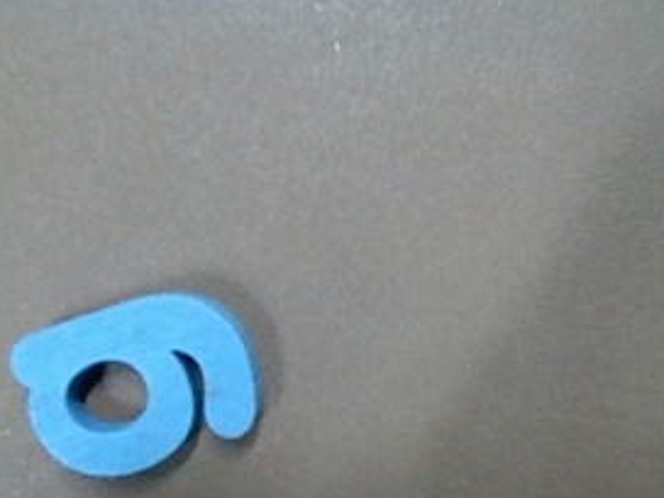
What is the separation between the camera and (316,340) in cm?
14.0

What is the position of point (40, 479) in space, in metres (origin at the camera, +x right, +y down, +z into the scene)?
(-0.044, 0.035, 0.142)

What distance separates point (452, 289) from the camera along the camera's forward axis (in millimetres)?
139

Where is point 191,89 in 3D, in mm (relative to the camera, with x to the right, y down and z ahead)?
(-20, -22, 141)

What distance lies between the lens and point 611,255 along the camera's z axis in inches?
5.45

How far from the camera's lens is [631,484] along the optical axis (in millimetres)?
138

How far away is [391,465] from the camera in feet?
0.459

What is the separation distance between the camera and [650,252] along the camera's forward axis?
0.138 m

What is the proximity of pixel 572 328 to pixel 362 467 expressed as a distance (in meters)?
0.038

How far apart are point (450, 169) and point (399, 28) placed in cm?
2.1

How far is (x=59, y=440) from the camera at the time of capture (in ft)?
0.444

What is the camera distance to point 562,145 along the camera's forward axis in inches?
5.47

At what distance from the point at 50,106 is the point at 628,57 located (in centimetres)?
8.3

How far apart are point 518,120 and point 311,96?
30 mm

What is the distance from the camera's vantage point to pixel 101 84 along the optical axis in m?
0.142

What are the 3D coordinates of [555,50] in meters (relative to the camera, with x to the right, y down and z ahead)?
(0.032, -0.028, 0.139)

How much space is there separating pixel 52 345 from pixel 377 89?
59 mm
